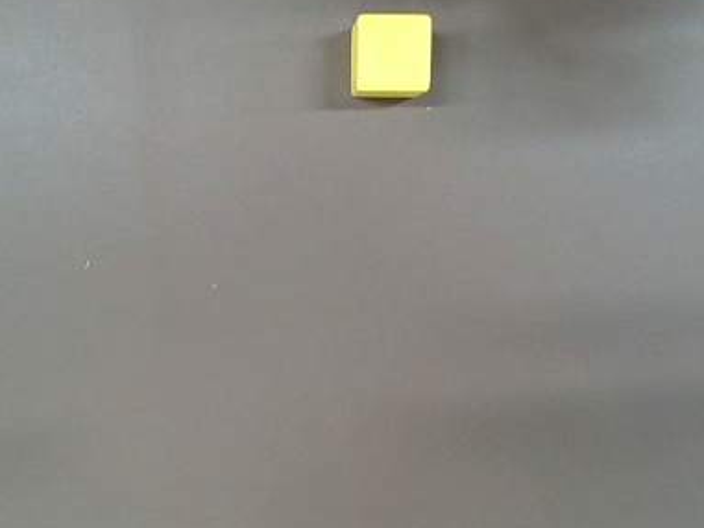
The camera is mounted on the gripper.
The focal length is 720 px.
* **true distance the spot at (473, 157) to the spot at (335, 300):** 15.0 centimeters
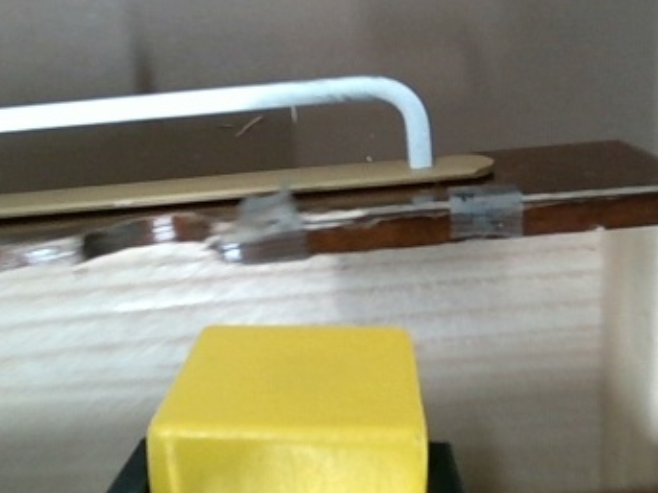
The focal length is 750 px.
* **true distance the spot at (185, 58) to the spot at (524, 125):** 18.0 centimeters
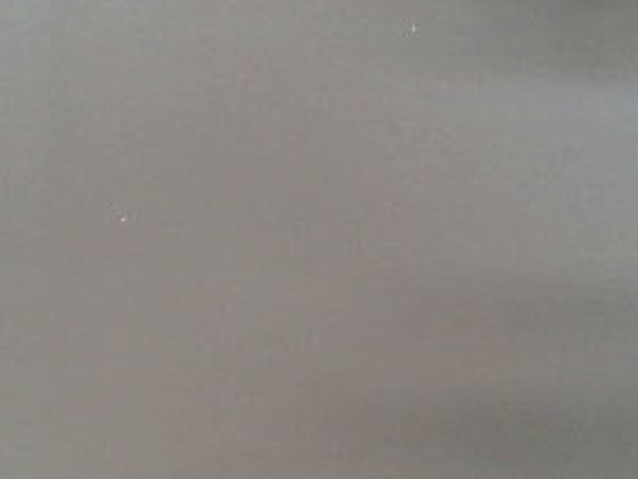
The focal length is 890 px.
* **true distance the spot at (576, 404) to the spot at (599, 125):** 18.1 centimeters
